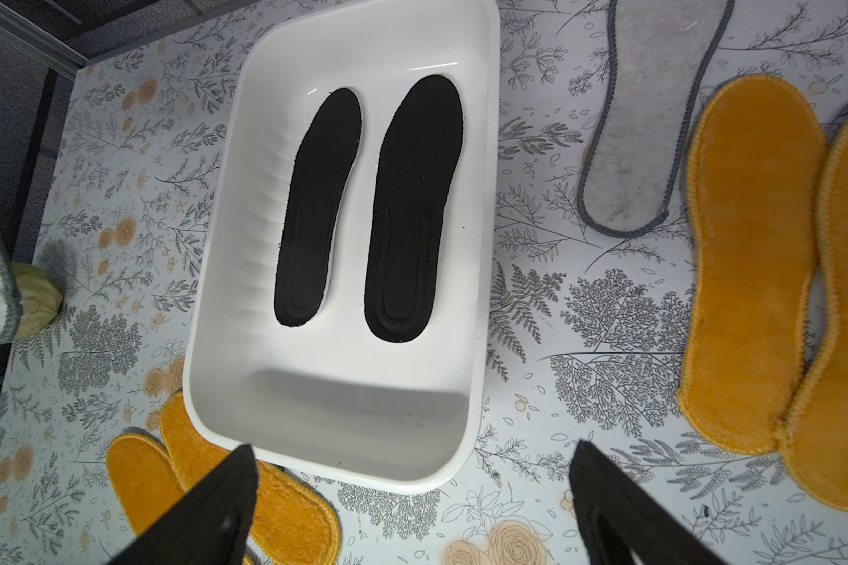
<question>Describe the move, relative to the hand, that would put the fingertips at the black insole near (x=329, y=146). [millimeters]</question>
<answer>84 mm to the left, then 34 mm up, then 302 mm forward.</answer>
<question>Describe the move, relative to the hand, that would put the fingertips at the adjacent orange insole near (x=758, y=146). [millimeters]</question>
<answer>236 mm to the right, then 52 mm up, then 183 mm forward.</answer>
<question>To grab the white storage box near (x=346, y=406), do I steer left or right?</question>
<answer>Left.</answer>
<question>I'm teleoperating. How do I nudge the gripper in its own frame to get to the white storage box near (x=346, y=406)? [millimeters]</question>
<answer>57 mm to the left, then 152 mm down, then 159 mm forward.</answer>
